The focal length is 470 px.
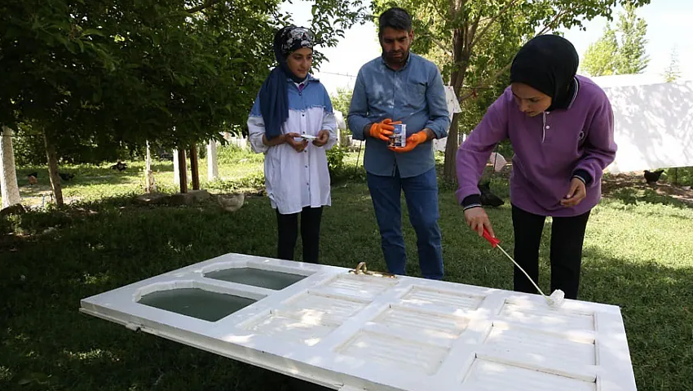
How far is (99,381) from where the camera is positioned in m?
2.48

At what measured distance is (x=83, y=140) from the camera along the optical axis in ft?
17.4

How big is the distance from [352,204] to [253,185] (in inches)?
162

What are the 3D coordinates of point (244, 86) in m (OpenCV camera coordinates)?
(-1.01, -1.07, 4.75)

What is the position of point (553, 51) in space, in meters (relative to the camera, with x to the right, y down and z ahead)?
(0.79, -0.54, 1.78)

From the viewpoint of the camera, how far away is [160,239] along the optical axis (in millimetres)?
5283

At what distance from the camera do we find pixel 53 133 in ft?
15.0

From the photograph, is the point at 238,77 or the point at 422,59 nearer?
the point at 422,59

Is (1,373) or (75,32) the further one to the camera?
(75,32)

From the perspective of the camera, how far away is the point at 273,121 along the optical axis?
2983 mm

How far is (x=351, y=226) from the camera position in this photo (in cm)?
627

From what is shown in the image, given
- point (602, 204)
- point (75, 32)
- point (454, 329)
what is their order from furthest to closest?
point (602, 204)
point (75, 32)
point (454, 329)

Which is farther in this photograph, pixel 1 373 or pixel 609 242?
pixel 609 242

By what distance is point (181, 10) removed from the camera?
14.3 feet

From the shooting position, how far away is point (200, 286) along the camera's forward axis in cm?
255

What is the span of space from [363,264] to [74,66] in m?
2.73

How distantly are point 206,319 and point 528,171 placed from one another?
163cm

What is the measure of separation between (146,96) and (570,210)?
10.6 ft

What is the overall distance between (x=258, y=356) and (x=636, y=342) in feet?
7.76

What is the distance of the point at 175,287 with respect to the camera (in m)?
2.55

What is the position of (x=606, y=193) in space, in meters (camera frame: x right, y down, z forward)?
(5.65, -0.03, 10.01)

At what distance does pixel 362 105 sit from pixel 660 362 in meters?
2.30

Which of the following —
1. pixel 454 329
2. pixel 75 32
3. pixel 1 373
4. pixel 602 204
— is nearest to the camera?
pixel 454 329
